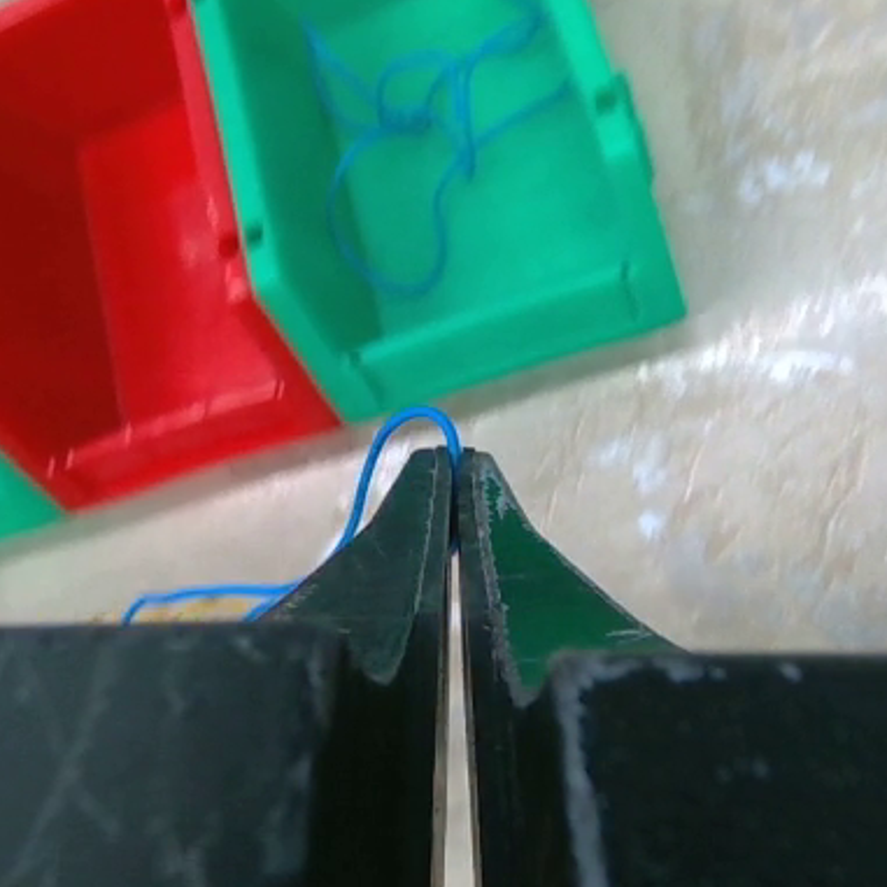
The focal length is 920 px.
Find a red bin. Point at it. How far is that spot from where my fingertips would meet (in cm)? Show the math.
Where the fingertips would meet: at (456, 476), depth ≈ 14.9 cm
Red bin: at (112, 350), depth ≈ 38.2 cm
Forward = object depth - fingertip depth = 38.2 - 14.9 = 23.3 cm
Right of the fingertips ≈ -14.6 cm
Down from the fingertips ≈ -2.4 cm
Straight-line distance = sqrt(forward^2 + right^2 + down^2) = sqrt(23.3^2 + (-14.6)^2 + (-2.4)^2) = 27.6 cm
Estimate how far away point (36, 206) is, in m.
0.367
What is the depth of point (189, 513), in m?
0.365
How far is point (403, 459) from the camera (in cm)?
34.0
